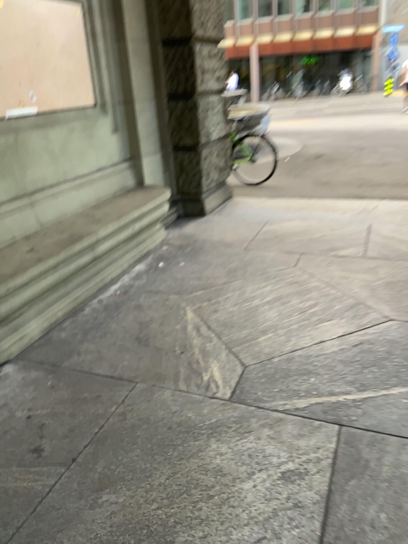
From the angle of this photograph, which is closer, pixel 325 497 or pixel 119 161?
pixel 325 497

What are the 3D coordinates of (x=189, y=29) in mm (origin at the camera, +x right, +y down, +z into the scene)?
(-135, -2289, 4410)

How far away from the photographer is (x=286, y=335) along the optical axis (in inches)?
102

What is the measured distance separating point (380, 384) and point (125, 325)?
1490 mm

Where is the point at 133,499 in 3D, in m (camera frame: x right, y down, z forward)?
(-0.25, 0.85, 1.65)

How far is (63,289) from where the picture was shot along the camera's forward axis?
294 cm

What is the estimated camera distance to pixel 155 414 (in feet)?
6.75

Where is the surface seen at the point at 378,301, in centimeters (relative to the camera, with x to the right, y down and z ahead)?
(111, 23, 288)

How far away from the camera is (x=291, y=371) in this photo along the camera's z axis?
2291 millimetres

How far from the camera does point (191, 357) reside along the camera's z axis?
97.0 inches

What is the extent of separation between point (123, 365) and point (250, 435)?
83 cm

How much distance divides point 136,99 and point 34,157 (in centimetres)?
146

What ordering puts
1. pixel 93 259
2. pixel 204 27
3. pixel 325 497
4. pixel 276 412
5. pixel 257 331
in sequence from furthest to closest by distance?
pixel 204 27 > pixel 93 259 > pixel 257 331 > pixel 276 412 > pixel 325 497

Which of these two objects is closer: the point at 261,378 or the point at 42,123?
the point at 261,378

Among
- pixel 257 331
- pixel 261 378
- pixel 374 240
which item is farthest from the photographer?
pixel 374 240

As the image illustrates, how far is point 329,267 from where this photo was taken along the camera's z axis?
342 centimetres

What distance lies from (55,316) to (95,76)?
2.03m

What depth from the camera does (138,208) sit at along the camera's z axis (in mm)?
3635

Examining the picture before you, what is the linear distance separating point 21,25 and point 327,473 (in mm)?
3116

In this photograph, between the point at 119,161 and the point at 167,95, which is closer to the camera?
the point at 119,161

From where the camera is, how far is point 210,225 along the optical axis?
14.9ft

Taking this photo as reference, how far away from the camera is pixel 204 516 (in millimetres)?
1573

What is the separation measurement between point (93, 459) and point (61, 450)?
0.51 feet
